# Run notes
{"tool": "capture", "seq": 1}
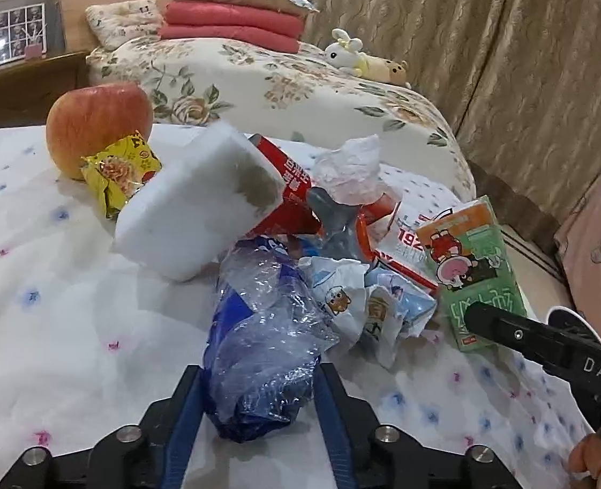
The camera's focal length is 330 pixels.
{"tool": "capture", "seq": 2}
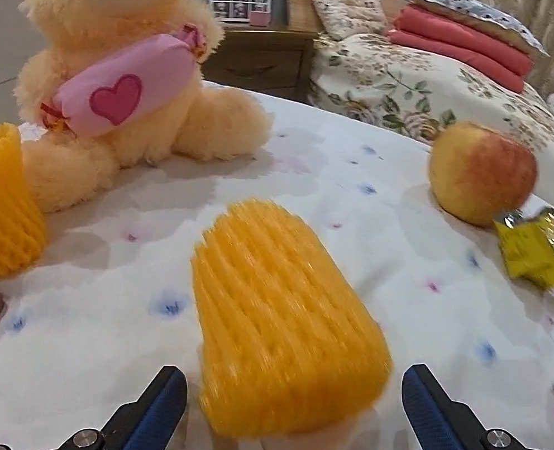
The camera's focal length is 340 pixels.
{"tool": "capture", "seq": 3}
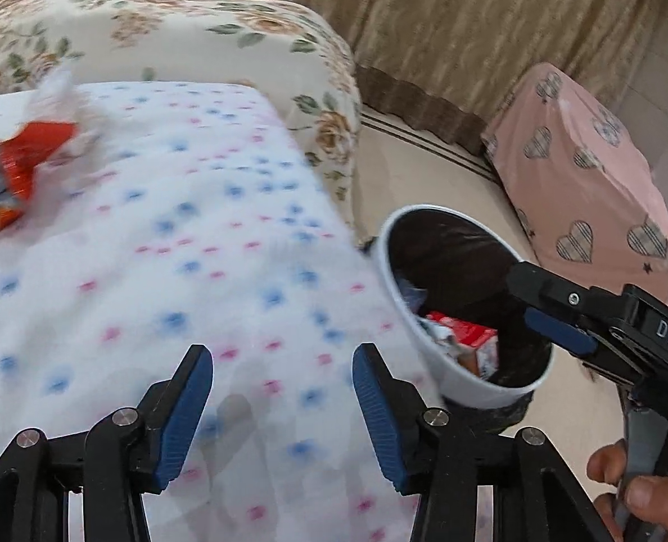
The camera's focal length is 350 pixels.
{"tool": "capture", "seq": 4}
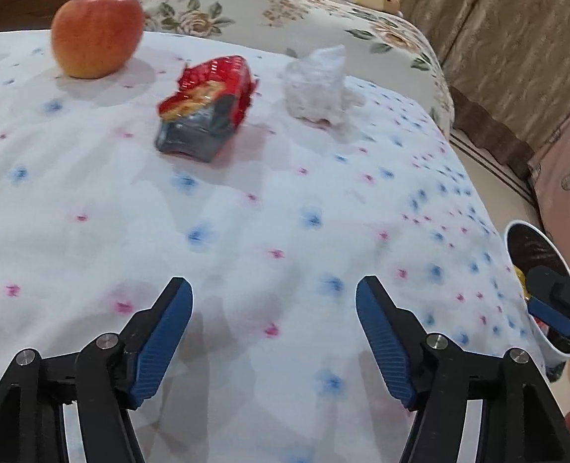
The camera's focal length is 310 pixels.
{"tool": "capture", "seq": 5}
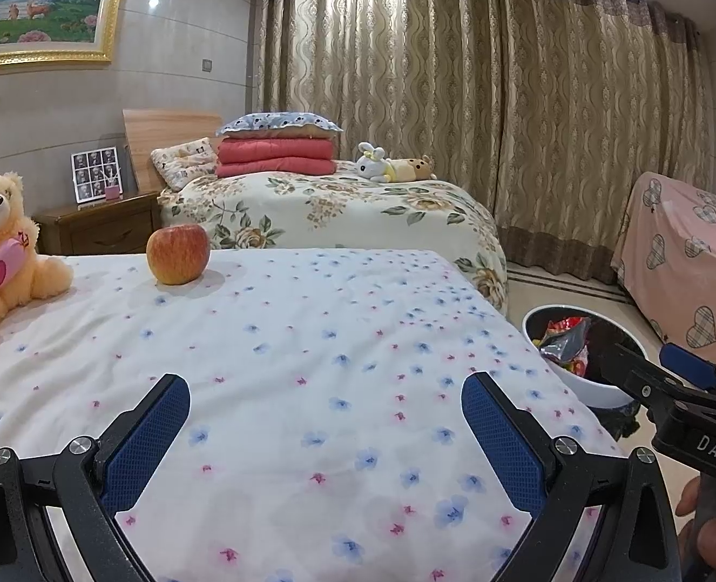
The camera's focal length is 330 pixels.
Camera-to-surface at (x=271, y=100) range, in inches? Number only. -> 84
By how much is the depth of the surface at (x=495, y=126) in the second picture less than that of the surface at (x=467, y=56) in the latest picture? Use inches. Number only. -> 32
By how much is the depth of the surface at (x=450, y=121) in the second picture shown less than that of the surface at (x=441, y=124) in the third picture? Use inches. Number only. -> 41
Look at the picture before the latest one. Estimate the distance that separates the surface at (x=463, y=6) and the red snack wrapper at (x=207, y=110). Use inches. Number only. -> 80
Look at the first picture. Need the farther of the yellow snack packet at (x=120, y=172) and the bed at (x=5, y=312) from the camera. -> yellow snack packet
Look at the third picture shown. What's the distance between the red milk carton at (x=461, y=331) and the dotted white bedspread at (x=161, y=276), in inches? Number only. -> 10
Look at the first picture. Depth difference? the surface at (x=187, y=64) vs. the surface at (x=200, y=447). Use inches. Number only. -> 33
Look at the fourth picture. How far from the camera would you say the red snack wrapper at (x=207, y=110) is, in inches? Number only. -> 6
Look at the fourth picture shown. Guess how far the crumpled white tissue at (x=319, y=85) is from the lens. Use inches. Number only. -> 9
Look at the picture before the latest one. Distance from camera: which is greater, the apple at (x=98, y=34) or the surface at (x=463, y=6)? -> surface at (x=463, y=6)
